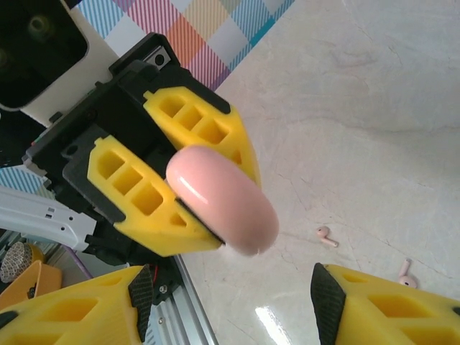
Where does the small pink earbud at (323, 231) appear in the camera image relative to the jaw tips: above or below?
Above.
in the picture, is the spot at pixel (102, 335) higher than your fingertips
No.
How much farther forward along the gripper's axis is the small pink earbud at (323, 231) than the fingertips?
Roughly 22.7 cm.
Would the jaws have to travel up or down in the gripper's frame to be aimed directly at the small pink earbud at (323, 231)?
Down.
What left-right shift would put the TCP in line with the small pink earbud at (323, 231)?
Right 12.3 cm.
